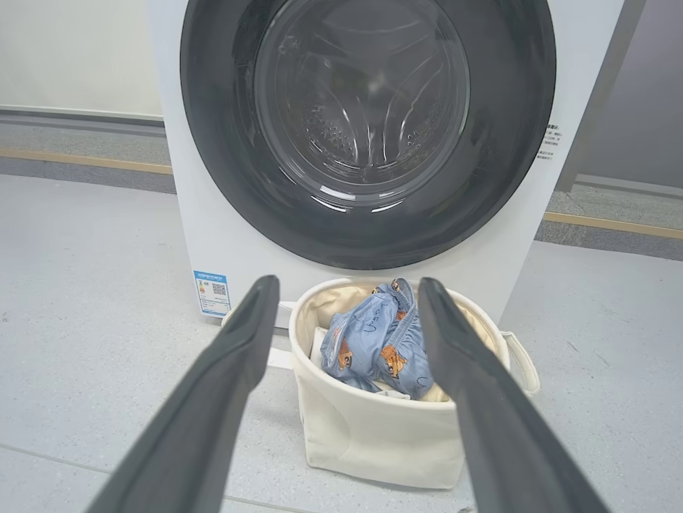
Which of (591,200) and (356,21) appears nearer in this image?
(356,21)

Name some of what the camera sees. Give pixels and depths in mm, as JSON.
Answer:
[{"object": "blue clothes", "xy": [371, 343], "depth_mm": 503}, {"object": "white washing machine", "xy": [204, 215], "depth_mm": 639}, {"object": "cream basket", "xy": [375, 443], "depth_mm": 482}]

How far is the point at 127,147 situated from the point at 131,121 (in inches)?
7.06

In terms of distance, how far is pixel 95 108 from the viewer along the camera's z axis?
151.2 centimetres

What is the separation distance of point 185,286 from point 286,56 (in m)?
0.654

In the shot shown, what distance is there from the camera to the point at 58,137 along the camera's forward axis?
146.3 centimetres

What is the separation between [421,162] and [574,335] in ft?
2.113

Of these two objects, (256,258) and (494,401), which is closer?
(494,401)

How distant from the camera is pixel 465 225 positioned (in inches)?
20.24

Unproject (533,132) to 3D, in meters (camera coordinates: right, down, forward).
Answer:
(0.245, -0.158, 0.433)

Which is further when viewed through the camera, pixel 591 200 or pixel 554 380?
pixel 591 200

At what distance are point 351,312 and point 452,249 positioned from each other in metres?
0.204

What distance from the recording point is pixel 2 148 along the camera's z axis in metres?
1.368

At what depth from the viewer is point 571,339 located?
2.697 ft

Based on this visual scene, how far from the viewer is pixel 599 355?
0.785 metres

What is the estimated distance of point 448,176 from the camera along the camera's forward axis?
50.1cm

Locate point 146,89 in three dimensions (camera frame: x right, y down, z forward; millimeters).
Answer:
(-780, -670, 1421)

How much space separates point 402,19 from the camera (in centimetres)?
42.4
